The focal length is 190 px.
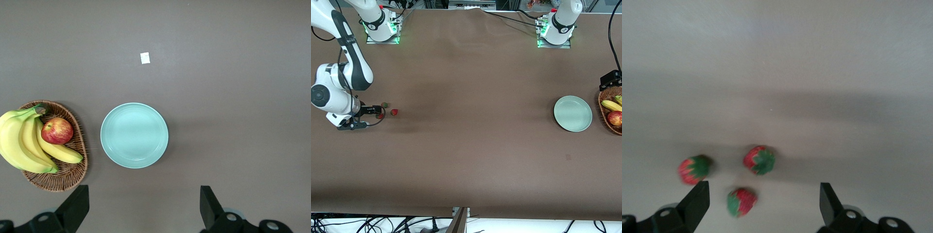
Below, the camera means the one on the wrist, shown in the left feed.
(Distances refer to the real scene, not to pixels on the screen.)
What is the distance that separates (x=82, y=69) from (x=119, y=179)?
35.5cm

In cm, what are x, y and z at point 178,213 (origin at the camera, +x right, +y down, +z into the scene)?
(7.3, 31.3, 61.8)

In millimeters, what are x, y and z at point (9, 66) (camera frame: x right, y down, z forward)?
(-421, -149, 534)

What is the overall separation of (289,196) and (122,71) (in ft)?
2.164

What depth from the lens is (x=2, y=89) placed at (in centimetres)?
54.5

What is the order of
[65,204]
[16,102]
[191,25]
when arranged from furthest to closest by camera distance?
[16,102] > [191,25] > [65,204]

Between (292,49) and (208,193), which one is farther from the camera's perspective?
(292,49)

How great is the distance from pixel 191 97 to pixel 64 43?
394 mm

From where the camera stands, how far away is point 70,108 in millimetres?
556

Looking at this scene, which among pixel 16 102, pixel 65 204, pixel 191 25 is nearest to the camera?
pixel 65 204

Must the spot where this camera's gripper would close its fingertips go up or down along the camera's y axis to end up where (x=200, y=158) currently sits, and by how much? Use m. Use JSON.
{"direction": "down", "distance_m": 0.062}

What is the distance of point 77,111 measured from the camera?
558 mm

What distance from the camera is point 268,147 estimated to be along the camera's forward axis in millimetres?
581

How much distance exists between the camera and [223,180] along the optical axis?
0.599 meters

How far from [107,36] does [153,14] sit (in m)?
0.140

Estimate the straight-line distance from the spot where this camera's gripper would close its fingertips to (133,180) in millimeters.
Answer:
458

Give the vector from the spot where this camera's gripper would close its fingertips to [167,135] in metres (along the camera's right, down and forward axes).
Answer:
(0.042, -0.014, 0.382)

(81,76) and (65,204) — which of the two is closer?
(65,204)

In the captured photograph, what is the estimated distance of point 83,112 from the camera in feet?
1.832

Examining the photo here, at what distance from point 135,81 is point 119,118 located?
11.9 centimetres

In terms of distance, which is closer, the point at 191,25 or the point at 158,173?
the point at 191,25

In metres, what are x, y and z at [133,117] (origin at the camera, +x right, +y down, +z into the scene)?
(-0.069, -0.004, 0.559)

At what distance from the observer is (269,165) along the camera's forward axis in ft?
1.939

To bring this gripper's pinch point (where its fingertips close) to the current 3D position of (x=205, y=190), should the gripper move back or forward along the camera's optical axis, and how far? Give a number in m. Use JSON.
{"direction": "back", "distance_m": 0.026}

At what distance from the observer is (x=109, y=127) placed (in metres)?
0.555

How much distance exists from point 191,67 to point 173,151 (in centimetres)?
25.5

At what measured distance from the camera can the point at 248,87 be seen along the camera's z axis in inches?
21.59
